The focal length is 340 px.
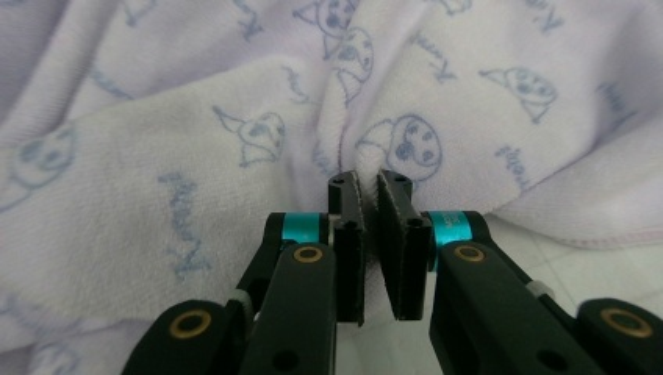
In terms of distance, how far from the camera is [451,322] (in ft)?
0.226

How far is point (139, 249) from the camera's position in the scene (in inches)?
4.36

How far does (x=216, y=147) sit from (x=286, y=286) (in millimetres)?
85

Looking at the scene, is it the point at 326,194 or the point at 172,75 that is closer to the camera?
the point at 326,194

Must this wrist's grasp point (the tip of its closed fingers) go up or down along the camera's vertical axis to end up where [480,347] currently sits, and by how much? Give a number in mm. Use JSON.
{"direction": "down", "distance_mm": 19}

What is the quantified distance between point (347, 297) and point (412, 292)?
1.6 cm

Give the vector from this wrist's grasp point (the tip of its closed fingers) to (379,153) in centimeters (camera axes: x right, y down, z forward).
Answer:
(0.9, -1.9, 1.1)

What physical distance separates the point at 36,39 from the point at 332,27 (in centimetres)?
14.4

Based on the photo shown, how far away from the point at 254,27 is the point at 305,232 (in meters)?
0.115

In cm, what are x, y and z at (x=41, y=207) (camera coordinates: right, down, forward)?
(-9.6, 0.7, 11.2)

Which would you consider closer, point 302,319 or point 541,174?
point 302,319

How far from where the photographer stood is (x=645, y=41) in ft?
0.449

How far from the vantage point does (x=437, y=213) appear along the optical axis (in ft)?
0.292

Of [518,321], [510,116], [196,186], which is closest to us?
[518,321]

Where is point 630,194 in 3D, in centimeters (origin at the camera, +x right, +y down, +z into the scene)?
(10.5, 0.3, 11.8)

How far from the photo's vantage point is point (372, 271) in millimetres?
107

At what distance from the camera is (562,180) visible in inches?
5.08

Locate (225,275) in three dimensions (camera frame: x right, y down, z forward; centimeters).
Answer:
(-3.5, 3.0, 11.4)

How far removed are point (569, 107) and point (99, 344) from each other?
20.2 cm

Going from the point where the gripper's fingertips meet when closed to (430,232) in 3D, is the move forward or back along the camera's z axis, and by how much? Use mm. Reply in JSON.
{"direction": "back", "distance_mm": 35}

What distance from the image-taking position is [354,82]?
13.8 centimetres

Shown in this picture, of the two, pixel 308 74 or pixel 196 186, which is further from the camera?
pixel 308 74

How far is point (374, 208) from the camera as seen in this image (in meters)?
0.117

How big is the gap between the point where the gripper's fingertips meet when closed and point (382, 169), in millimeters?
16

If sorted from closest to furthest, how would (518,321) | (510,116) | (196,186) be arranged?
(518,321) < (196,186) < (510,116)

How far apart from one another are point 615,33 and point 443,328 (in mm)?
164

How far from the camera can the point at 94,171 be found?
120 mm
